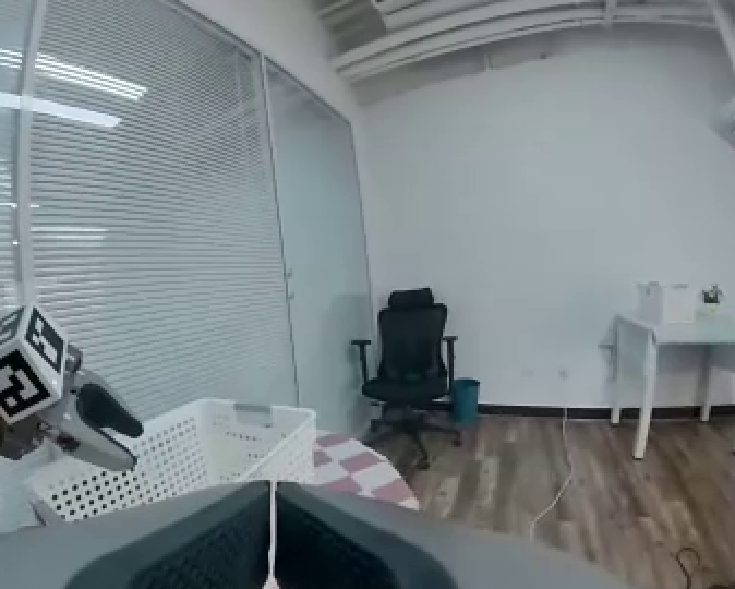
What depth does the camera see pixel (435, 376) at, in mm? Approx. 2298 mm
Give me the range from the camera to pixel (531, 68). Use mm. Approx. 2220 mm
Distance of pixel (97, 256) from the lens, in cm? Approx. 69.6 cm
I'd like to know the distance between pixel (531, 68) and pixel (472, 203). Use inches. Approx. 45.1 in
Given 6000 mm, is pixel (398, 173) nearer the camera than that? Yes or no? Yes
